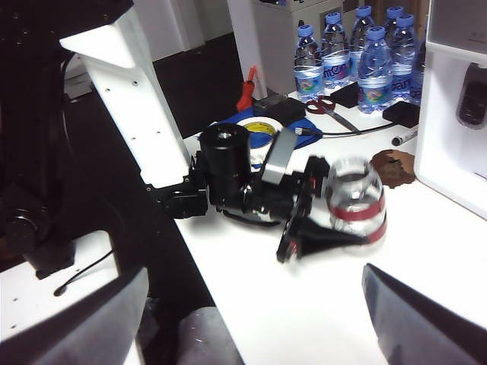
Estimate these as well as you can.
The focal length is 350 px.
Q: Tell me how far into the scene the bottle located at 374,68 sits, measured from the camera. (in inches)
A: ~27.0 inches.
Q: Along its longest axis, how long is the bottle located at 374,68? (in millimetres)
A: ~161 millimetres.
